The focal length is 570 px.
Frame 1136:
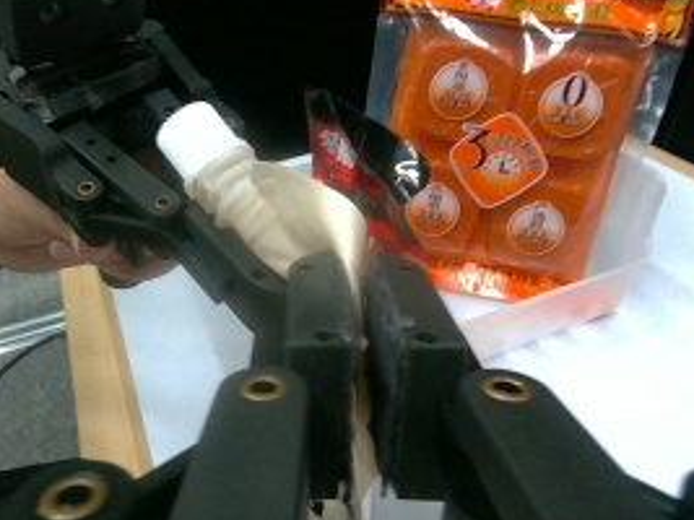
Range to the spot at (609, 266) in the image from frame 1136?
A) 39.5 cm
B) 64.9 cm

A

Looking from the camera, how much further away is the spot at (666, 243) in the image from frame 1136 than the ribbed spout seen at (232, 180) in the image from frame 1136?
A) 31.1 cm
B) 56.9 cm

A

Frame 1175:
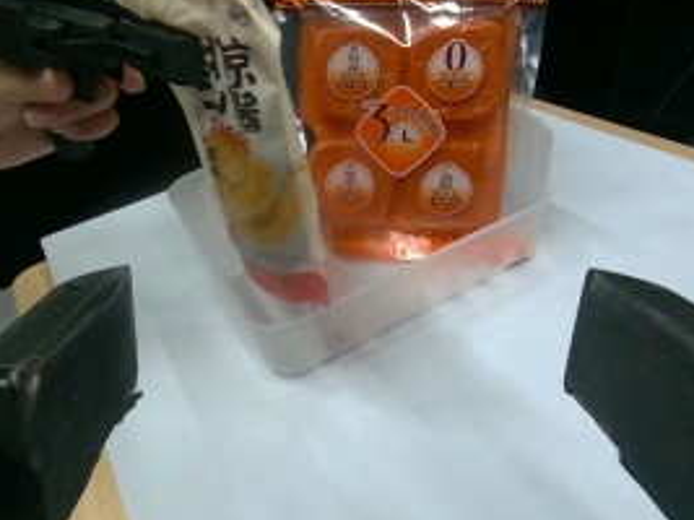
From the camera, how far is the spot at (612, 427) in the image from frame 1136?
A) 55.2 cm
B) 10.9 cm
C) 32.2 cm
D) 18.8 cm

C

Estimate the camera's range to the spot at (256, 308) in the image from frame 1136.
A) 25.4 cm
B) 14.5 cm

B

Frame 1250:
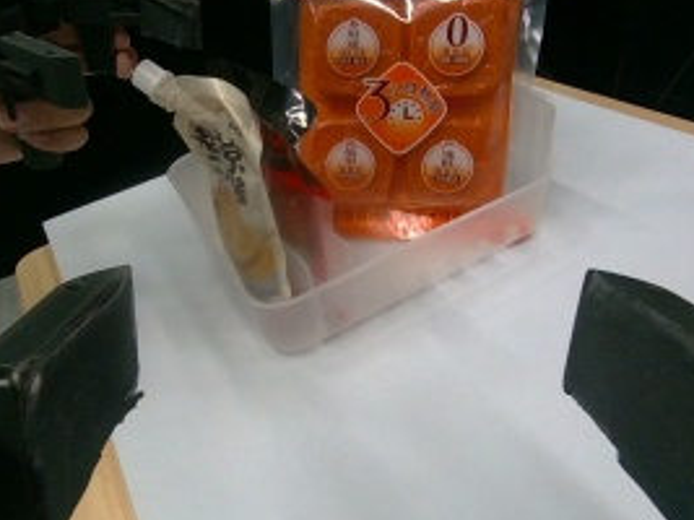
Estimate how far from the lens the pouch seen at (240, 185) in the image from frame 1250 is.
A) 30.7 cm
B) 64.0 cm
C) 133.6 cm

A

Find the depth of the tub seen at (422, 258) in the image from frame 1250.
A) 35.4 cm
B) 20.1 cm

A

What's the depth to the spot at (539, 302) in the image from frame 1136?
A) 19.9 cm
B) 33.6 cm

B

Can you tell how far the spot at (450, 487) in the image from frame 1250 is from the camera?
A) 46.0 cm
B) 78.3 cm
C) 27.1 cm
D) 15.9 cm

C

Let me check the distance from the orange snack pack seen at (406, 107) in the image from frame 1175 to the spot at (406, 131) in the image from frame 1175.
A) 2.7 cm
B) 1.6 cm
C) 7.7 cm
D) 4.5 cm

B

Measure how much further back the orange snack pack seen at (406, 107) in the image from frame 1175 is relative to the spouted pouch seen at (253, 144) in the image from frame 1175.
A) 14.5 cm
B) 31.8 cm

A

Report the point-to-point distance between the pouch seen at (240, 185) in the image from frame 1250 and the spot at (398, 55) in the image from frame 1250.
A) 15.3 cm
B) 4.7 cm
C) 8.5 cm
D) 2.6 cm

A

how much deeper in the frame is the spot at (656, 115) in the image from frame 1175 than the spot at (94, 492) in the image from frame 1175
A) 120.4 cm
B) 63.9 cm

A

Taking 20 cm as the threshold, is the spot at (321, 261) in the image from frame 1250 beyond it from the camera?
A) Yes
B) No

A

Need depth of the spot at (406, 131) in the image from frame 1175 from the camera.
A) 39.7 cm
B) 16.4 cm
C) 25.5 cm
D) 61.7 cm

A

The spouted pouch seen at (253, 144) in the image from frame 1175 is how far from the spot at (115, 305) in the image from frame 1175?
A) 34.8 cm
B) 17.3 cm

B

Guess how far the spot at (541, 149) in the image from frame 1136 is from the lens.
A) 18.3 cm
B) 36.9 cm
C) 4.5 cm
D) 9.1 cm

B

